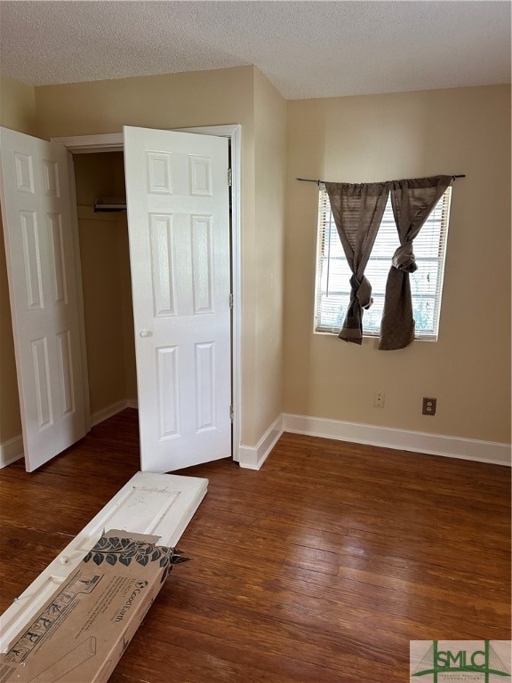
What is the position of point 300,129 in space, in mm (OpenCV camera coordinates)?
(325, -1536, 3197)

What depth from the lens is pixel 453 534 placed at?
236 cm

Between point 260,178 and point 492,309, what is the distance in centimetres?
179

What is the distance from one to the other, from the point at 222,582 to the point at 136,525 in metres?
0.57

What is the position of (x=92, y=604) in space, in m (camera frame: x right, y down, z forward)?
(-0.64, 1.03, 1.73)

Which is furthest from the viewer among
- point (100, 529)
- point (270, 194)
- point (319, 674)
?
point (270, 194)

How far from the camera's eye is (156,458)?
284cm

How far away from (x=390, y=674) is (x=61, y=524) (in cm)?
175

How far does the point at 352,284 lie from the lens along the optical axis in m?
3.22

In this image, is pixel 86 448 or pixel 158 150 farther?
pixel 86 448

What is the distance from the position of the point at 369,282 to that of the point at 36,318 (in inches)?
90.4

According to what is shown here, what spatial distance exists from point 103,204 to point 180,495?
2.36 meters

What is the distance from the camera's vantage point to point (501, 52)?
7.68 ft

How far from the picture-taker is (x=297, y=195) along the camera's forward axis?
3309 millimetres

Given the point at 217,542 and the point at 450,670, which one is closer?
the point at 450,670

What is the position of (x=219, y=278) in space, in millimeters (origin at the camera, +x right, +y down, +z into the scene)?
(-238, -404, 2842)

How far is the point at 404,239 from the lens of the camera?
303cm

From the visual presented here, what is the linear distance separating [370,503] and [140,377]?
5.17 feet

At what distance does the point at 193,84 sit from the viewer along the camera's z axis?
2.68 meters

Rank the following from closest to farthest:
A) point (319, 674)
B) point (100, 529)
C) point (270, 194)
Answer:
point (319, 674) < point (100, 529) < point (270, 194)

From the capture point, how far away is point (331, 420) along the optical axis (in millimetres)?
3520

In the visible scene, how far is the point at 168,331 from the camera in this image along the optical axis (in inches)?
108

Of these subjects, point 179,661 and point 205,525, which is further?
point 205,525
